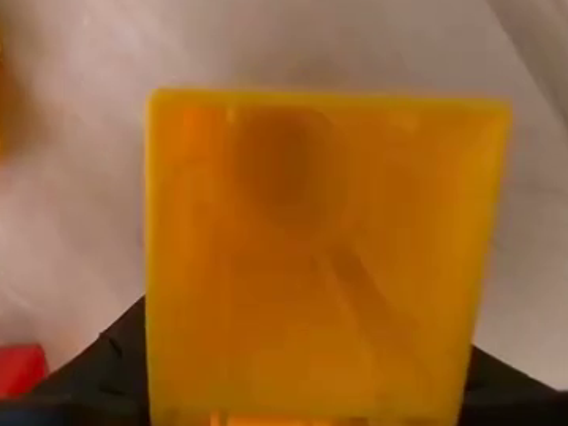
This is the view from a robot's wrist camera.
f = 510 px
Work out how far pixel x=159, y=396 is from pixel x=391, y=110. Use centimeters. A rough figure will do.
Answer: 4
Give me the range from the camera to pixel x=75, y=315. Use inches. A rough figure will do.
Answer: 4
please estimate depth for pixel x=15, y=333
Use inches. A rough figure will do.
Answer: 4
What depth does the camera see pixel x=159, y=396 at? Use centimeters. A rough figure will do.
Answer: 6
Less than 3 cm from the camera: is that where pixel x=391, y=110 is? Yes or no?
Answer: no
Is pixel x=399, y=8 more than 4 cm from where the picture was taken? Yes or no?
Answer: yes
